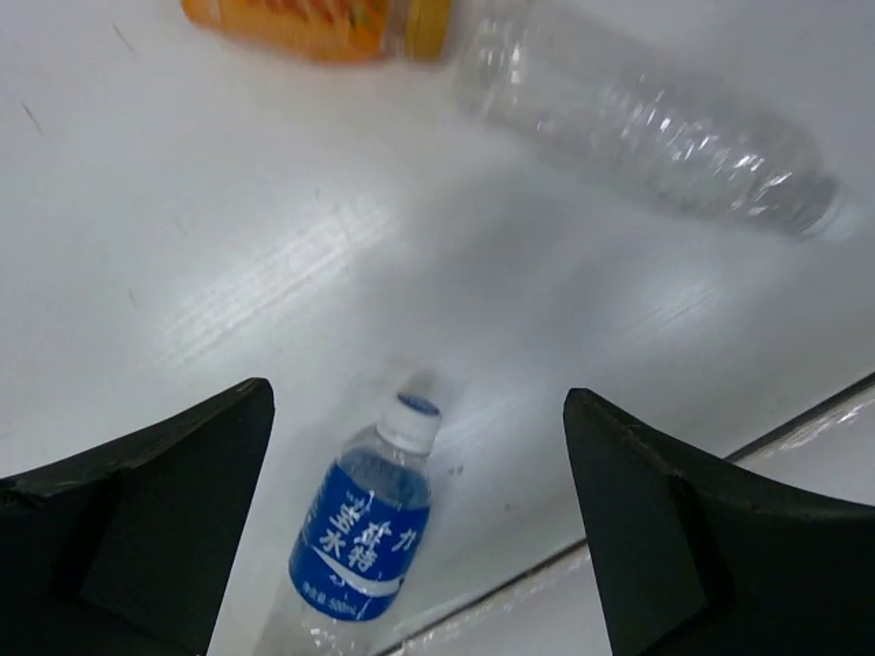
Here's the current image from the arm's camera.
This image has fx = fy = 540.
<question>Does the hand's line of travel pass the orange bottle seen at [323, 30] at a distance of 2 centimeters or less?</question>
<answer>No.</answer>
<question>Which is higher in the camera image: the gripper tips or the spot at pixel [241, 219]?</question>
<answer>The spot at pixel [241, 219].</answer>
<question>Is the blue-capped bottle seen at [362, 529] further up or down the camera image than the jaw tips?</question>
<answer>Down.</answer>
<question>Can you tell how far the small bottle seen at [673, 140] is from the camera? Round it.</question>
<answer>30 centimeters.</answer>
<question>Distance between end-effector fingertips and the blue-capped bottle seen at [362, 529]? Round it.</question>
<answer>15 centimeters.</answer>
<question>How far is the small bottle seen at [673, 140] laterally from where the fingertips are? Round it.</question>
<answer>14 centimeters to the right.</answer>
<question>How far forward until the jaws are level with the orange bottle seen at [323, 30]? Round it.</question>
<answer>17 centimeters.</answer>
